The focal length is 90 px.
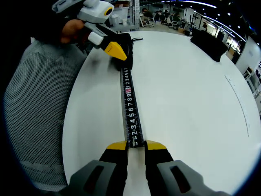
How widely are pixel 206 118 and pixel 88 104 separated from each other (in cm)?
25.8

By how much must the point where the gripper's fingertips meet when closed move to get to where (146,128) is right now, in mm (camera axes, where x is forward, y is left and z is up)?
(13, -17, 16)

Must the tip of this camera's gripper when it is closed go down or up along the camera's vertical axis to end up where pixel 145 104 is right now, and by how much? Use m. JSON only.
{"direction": "up", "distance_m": 0.055}

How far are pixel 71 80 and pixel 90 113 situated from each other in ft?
0.504

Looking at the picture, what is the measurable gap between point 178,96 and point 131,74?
119 mm

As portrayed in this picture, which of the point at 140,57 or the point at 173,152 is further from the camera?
the point at 140,57

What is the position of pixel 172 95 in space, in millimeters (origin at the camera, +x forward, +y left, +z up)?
(168, -81, 9)

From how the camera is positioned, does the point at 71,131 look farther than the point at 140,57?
No

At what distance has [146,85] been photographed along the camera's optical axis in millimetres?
186

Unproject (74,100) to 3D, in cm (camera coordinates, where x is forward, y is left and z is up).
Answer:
(17.5, 14.4, 0.1)

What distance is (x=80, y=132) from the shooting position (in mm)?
134

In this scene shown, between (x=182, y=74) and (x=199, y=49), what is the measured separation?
34.9 centimetres

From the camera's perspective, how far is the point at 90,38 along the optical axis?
0.440 ft

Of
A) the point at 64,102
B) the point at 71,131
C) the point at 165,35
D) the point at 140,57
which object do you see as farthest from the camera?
the point at 165,35

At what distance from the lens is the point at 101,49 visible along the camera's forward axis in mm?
300

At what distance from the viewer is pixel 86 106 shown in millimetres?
165

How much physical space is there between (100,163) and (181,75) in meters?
0.243

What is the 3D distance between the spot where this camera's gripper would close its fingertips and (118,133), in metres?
0.032

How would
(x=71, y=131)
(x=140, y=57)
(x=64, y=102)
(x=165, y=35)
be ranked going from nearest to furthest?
(x=71, y=131), (x=64, y=102), (x=140, y=57), (x=165, y=35)

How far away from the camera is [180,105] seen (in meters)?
0.156

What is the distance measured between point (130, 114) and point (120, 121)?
25mm

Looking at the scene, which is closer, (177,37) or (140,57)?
(140,57)

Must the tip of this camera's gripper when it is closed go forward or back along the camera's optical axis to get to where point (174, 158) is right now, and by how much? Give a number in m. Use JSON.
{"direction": "back", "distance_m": 0.018}

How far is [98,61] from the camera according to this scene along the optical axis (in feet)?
0.825

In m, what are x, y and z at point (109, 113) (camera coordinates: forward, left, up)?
(0.155, 0.045, -0.023)

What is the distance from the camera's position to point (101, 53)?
0.280 meters

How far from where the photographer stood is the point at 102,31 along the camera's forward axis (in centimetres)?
16.1
